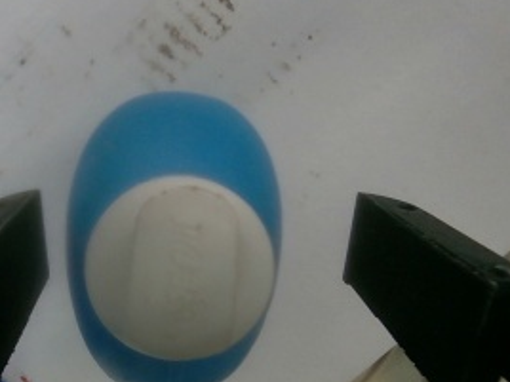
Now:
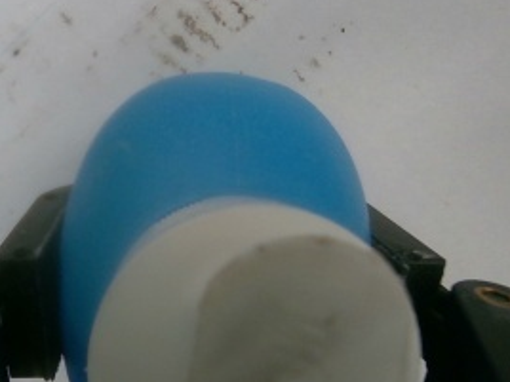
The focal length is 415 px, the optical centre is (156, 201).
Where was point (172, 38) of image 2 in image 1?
[159, 47]
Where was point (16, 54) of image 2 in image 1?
[22, 63]
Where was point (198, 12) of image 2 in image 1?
[182, 23]
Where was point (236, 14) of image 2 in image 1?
[216, 25]
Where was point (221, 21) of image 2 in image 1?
[202, 31]
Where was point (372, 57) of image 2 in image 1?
[336, 61]
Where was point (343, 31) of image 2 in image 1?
[310, 38]
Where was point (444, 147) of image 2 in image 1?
[402, 139]
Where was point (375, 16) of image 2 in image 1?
[339, 24]
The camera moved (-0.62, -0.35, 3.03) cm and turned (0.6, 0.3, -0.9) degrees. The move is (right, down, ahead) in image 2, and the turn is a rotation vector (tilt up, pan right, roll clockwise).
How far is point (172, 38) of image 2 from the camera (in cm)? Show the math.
Same point in image 1: (159, 47)
Lens distortion: small
Corrected for the turn = (159, 47) rotated by (-0.6, -0.3, 0.9) degrees = (159, 52)
Shift in y = 52 - 38 = 14 px
Pixels from centre = 52 - 201 = -149 px
Depth = (focal length × move down - pixels from centre × move ahead) / shift = (415 × (-0.35) - (-149) × 3.03) / 14 = (-145.25 - (-451.47)) / 14 = 306.22 / 14 = 21.9 cm
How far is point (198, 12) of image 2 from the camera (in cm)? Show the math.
Same point in image 1: (182, 23)
Lens distortion: small
Corrected for the turn = (182, 23) rotated by (-0.6, -0.3, 0.9) degrees = (182, 29)
Shift in y = 29 - 12 = 17 px
Pixels from centre = 29 - 201 = -172 px
Depth = (focal length × move down - pixels from centre × move ahead) / shift = (415 × (-0.35) - (-172) × 3.03) / 17 = (-145.25 - (-521.16)) / 17 = 375.91 / 17 = 22.1 cm
